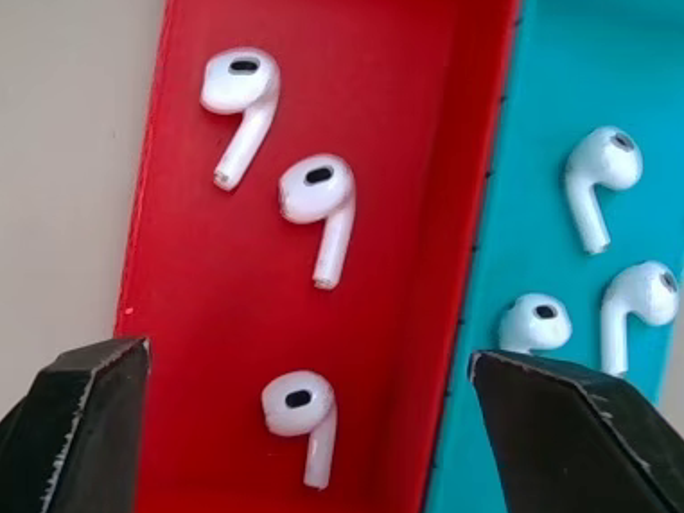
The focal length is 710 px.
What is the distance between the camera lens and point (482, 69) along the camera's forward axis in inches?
6.87

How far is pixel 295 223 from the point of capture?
0.18m

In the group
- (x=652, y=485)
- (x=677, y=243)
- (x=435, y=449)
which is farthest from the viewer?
(x=677, y=243)

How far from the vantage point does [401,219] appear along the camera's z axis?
0.19 metres

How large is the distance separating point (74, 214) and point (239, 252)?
0.139 feet

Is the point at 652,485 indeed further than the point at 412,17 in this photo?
No

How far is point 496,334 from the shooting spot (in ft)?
0.64

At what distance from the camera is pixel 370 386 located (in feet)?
0.62

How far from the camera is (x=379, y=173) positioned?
0.19 meters

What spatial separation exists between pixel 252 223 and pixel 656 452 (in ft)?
0.42

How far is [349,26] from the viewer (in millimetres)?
187

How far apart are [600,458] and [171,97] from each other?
0.14m

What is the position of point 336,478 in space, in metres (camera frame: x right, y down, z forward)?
(-0.001, 0.058, 0.184)

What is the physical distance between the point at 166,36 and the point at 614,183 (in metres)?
0.12

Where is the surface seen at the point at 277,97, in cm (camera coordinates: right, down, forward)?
(-1.6, -3.8, 17.6)

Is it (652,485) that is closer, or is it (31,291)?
(652,485)

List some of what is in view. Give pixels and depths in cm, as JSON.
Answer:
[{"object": "earbuds", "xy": [297, 411], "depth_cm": 17.3}]

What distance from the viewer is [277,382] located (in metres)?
0.18
